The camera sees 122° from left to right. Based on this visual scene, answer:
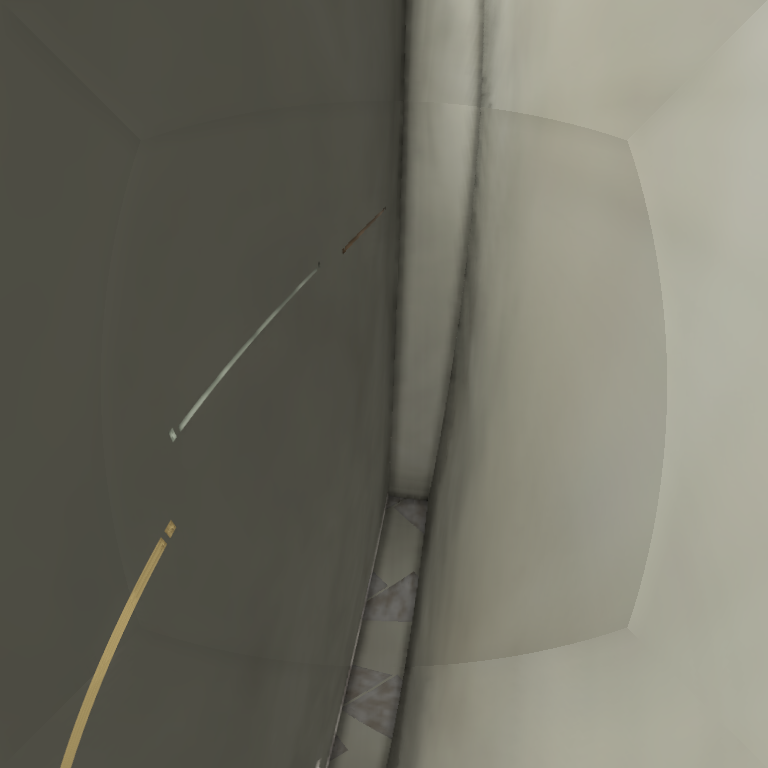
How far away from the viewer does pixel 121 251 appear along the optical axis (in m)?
0.114

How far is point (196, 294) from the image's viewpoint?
17.2 cm

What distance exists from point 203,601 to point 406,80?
107.6 centimetres

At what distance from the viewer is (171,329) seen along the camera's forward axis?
0.514 ft

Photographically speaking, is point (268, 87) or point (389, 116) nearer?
point (268, 87)

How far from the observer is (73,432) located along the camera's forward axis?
0.329ft

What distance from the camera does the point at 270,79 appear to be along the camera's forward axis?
0.182 meters

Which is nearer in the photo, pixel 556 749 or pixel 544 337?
pixel 556 749

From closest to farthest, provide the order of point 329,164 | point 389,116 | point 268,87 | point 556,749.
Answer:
point 556,749 → point 268,87 → point 329,164 → point 389,116

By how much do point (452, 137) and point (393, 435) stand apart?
3.651 ft

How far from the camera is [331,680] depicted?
685 mm

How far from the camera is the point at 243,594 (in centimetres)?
25.2

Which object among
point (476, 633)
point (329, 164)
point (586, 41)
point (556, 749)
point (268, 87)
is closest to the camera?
point (556, 749)

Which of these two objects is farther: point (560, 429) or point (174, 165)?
point (560, 429)

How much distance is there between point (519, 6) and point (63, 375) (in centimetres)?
51.9

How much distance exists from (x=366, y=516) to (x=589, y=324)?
0.950 meters

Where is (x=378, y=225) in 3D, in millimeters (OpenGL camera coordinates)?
(-11, 307, -653)

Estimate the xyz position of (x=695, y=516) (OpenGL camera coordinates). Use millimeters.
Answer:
(78, -33, -62)

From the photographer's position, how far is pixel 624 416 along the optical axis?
11.0 cm

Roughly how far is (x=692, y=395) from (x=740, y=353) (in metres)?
0.021

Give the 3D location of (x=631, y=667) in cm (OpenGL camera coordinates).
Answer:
(7.3, -8.3, -6.4)

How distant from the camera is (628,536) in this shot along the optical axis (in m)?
0.092
